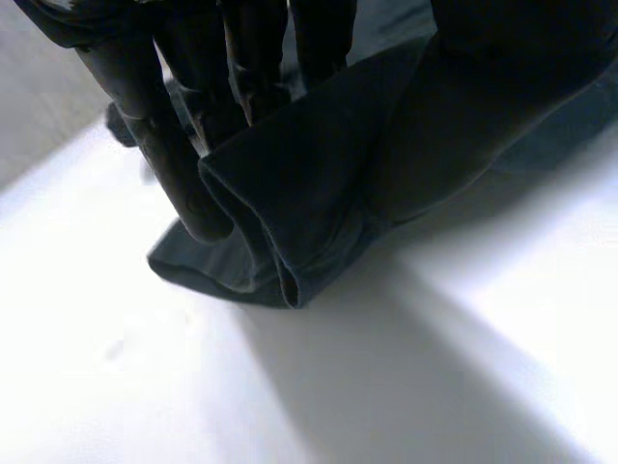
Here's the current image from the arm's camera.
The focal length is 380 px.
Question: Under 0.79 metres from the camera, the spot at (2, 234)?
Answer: Yes

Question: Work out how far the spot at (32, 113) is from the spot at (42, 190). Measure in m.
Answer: 0.159

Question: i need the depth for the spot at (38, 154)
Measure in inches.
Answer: 25.8

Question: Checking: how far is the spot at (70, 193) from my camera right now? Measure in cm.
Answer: 51.5

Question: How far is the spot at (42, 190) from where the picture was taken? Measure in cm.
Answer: 56.9

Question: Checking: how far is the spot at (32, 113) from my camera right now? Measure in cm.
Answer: 62.6

